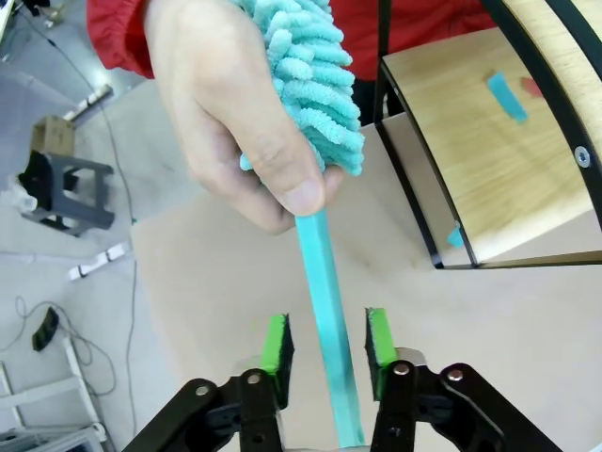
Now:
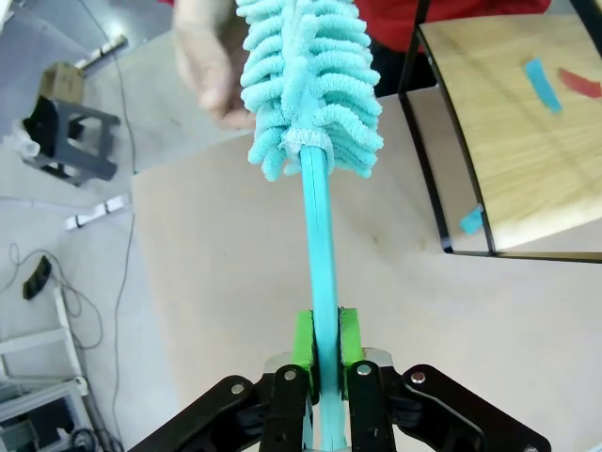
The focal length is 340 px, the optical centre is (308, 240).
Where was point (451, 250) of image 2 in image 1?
[441, 266]
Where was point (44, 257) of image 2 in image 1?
[51, 308]
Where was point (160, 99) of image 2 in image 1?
[150, 145]
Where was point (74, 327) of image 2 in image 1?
[87, 375]
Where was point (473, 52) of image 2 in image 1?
[436, 75]
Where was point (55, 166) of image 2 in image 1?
[54, 218]
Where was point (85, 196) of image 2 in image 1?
[85, 246]
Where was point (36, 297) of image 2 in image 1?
[46, 348]
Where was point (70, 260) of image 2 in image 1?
[76, 310]
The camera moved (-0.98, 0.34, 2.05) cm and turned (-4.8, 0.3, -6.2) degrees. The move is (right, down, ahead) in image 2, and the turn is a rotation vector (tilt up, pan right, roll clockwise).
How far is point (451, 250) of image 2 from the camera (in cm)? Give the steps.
Same point in image 1: (441, 266)
Lens distortion: too large to triangulate
Depth by eye ≈ 38.6 cm
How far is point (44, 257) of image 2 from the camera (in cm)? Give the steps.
Same point in image 1: (51, 308)
Lens distortion: too large to triangulate
Depth by eye ≈ 153.6 cm
